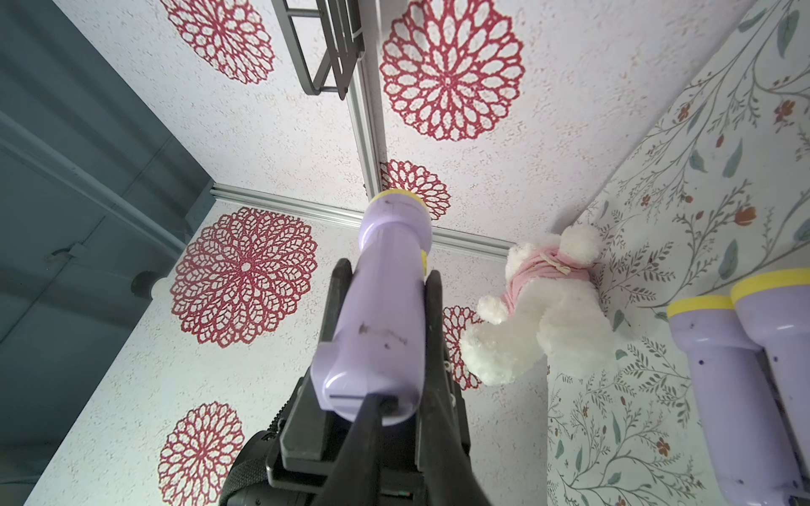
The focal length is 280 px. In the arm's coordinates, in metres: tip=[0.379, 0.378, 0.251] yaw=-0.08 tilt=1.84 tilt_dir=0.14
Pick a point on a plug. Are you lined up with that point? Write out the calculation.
Plug: at (351, 386)
Spot straight below the gripper: (403, 409)
Error right in the image ≈ -0.004 m
Error up in the image ≈ -0.013 m, after correcting for the viewing angle (in raw pixels, the point is above the landing spot)
Image right, in the arm's axes = (cos(yaw), sin(yaw)) = (cos(-0.08), sin(-0.08)) = (0.997, -0.080)
Image up, in the arm's axes = (-sin(yaw), cos(yaw)) = (0.080, 0.997)
Move = error right × image right + error up × image up = -0.004 × (0.997, -0.080) + (-0.013) × (0.080, 0.997) = (-0.005, -0.013) m
New position = tip + move = (0.379, 0.378) + (-0.005, -0.013) = (0.374, 0.365) m
Distance to move = √((-0.005)² + (-0.013)²) = 0.014 m
Lined up (within 0.02 m)? 0.014 < 0.02, so yes
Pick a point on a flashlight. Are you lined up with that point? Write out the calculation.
Flashlight: at (384, 307)
Spot straight below the gripper: (403, 409)
Error right in the image ≈ 0.022 m, after correcting for the viewing angle (in raw pixels, the point is left of the landing spot)
Error up in the image ≈ -0.020 m, after correcting for the viewing angle (in raw pixels, the point is above the landing spot)
Image right, in the arm's axes = (cos(yaw), sin(yaw)) = (cos(-0.08), sin(-0.08)) = (0.997, -0.080)
Image up, in the arm's axes = (-sin(yaw), cos(yaw)) = (0.080, 0.997)
Move = error right × image right + error up × image up = 0.022 × (0.997, -0.080) + (-0.020) × (0.080, 0.997) = (0.020, -0.022) m
New position = tip + move = (0.379, 0.378) + (0.020, -0.022) = (0.399, 0.356) m
Distance to move = √(0.020² + (-0.022)²) = 0.030 m
Lined up (within 0.02 m)? 0.030 ≥ 0.02, so no
